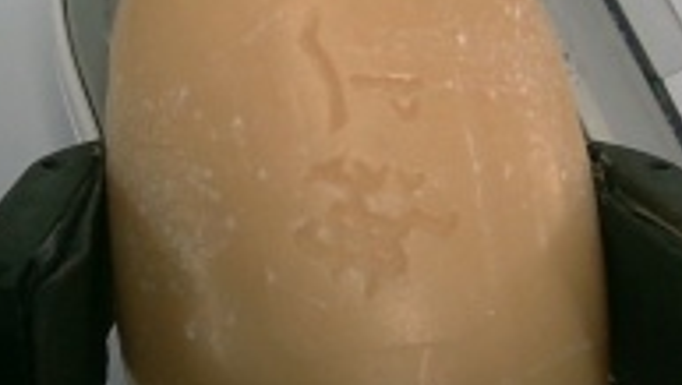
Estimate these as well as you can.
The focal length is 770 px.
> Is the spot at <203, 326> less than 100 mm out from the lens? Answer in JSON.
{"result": true}
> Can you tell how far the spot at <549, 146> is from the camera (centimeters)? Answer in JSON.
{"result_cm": 8.4}
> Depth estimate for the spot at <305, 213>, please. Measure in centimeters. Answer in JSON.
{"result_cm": 7.3}
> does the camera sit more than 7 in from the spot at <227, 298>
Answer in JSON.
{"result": false}
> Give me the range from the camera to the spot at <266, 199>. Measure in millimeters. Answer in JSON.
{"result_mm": 74}
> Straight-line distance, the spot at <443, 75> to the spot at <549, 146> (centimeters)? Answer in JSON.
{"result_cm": 1.4}
